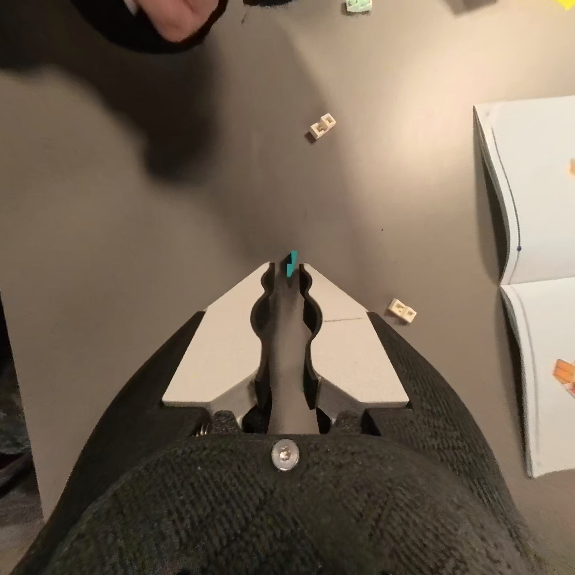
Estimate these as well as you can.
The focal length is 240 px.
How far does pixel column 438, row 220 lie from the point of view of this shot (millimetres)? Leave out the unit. 162
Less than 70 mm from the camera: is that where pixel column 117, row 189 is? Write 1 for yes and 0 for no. 0
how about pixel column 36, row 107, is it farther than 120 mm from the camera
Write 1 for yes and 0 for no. 1
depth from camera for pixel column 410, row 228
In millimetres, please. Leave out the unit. 161
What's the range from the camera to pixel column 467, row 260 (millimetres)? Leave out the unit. 162
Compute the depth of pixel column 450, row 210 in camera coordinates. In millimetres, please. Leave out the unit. 162
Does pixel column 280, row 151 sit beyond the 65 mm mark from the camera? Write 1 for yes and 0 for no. 1
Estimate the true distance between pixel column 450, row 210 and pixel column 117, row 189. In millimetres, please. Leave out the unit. 217
